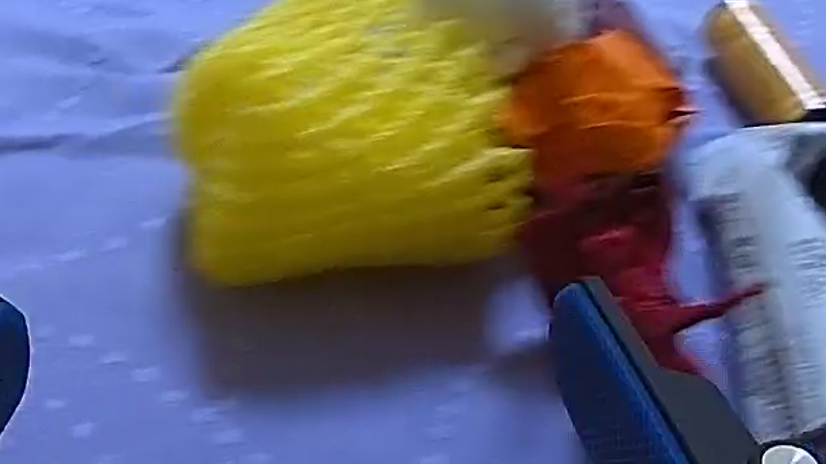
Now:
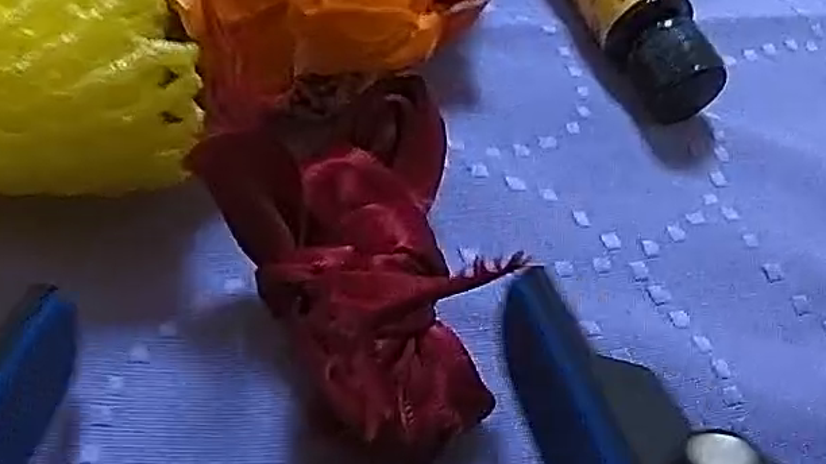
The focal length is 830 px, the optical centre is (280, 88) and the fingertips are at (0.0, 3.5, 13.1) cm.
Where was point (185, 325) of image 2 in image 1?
[494, 364]
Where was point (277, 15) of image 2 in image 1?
[566, 129]
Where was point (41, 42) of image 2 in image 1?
[413, 148]
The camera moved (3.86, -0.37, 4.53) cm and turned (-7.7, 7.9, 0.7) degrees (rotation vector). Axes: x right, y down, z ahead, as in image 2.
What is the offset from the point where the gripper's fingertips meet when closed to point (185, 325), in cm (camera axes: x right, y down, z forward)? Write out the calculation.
Same point in image 1: (494, 364)
Lens distortion: too large to triangulate
Depth ≈ 13.4 cm
Right of the camera ≈ -1.6 cm
Down from the camera ≈ 4.0 cm
From the fingertips = (right, down, depth) − fingertips = (-1.6, 4.0, 13.4) − (0.0, 3.5, 13.1) = (-1.6, 0.5, 0.3) cm
Between the fingers? yes
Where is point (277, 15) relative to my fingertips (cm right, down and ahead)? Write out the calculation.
Same point in image 1: (566, 129)
Lens distortion: too large to triangulate
Depth ≈ 13.8 cm
Right of the camera = (x − centre x) × depth / focal length = (277 − 280) × 13.8 / 830 = 0.0 cm
Down from the camera = (y − centre y) × depth / focal length = (15 − 88) × 13.8 / 830 = -1.2 cm
From the fingertips = (right, down, depth) − fingertips = (0.0, -1.2, 13.8) − (0.0, 3.5, 13.1) = (0.0, -4.7, 0.7) cm
Between the fingers? no
